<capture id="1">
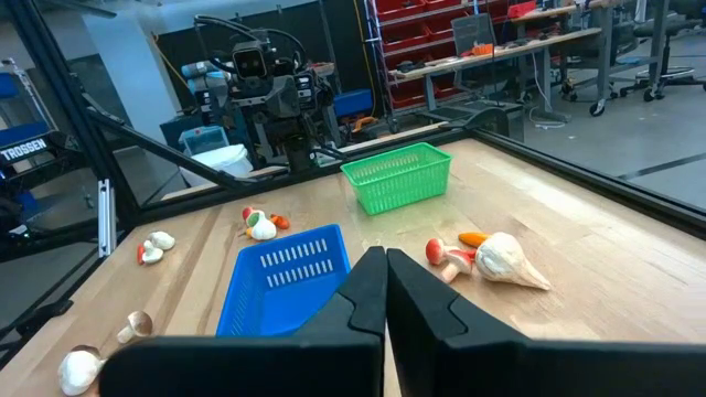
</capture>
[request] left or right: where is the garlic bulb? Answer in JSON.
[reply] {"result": "right"}
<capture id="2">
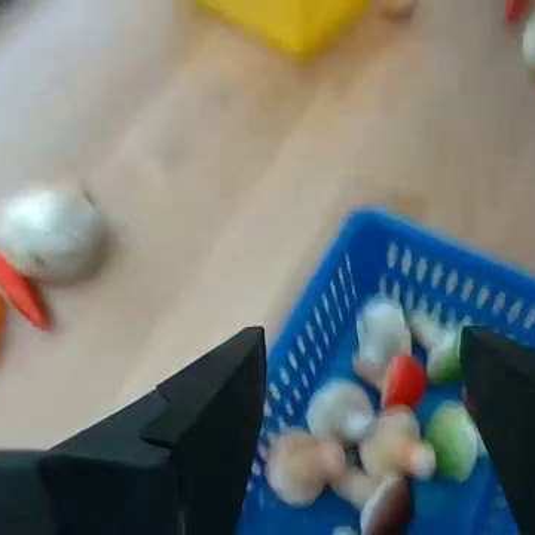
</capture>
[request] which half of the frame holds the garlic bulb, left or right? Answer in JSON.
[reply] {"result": "left"}
